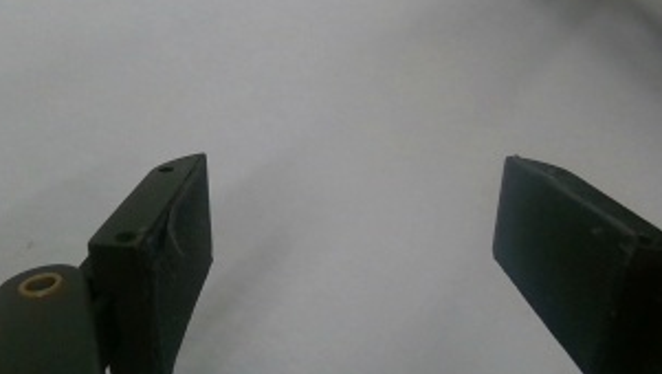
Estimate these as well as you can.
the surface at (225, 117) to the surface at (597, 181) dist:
7.4 inches
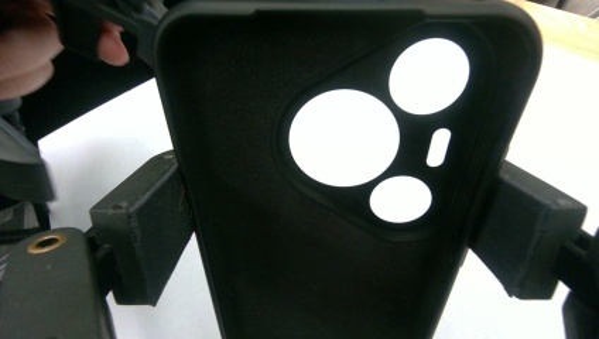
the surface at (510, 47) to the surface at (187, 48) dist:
2.6 inches
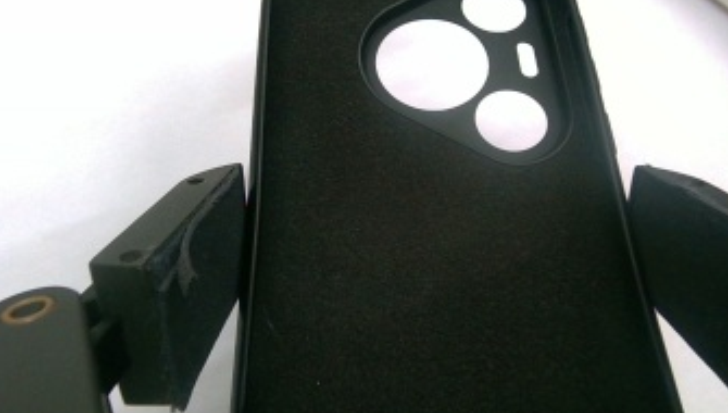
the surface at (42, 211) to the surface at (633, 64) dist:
10.4 inches
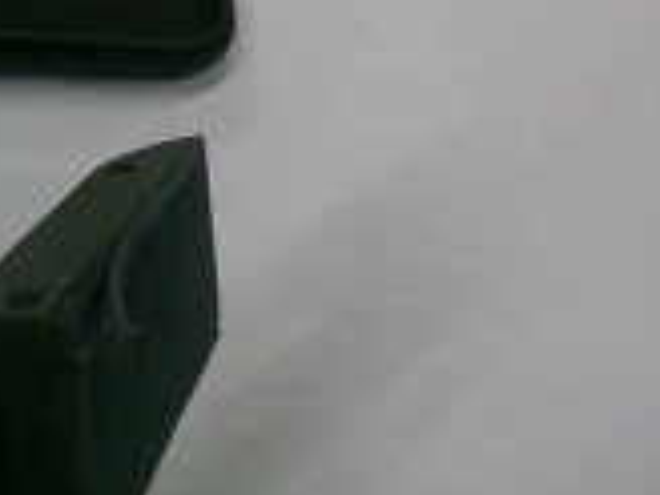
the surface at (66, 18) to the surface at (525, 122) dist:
3.8 inches
